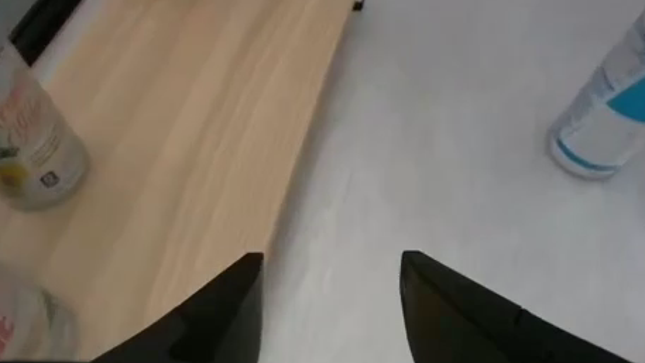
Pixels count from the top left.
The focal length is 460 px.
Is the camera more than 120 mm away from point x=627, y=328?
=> yes
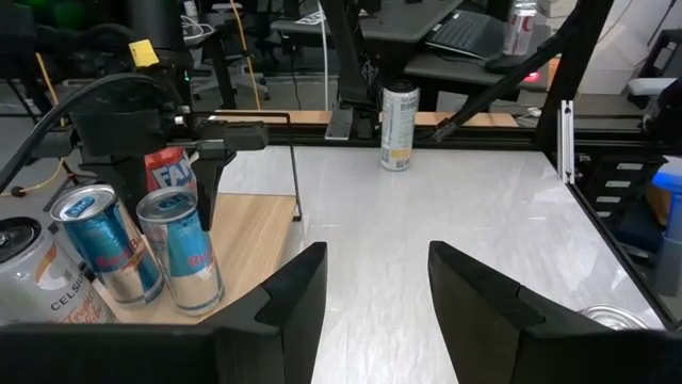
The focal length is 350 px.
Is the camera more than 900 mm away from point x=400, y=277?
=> no
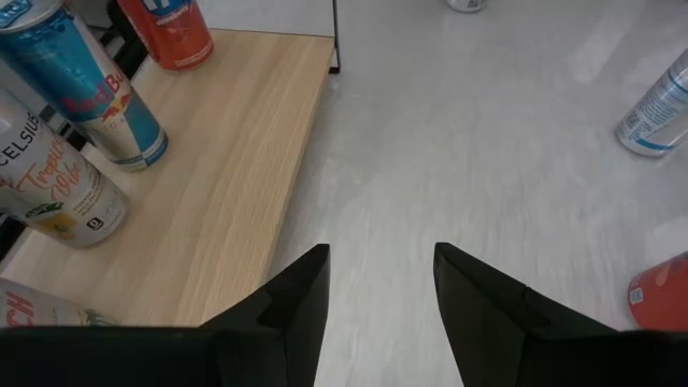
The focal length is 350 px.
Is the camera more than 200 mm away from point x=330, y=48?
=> yes
